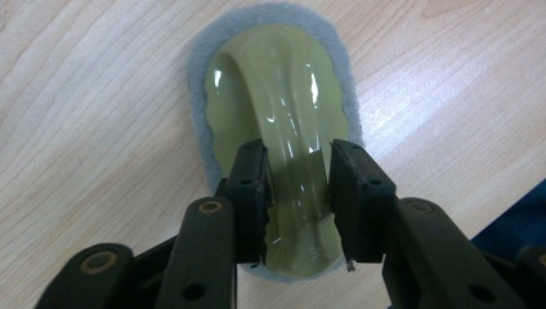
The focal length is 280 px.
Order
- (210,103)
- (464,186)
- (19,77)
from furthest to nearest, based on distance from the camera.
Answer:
(464,186), (19,77), (210,103)

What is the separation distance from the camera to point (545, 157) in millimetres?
170

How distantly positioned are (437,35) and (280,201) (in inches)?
5.26

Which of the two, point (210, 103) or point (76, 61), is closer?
point (210, 103)

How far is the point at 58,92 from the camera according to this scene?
0.145 m

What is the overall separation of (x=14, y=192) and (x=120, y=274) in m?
0.147

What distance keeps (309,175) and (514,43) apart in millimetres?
155

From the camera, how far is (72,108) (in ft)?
0.482

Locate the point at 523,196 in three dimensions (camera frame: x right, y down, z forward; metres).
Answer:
(0.156, 0.026, 0.173)

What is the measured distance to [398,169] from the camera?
0.538 ft

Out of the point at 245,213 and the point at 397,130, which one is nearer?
the point at 245,213

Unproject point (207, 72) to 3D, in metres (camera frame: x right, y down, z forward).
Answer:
(-0.028, -0.035, 0.118)

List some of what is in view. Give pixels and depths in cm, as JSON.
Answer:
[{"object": "oval scrubber", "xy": [269, 71], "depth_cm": 9.8}]

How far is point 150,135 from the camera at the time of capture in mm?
152

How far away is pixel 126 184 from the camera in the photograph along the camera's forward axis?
6.07 inches

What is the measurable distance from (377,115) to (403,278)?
110 millimetres

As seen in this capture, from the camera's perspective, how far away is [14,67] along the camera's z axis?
0.467ft

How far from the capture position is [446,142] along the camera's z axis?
0.164 metres
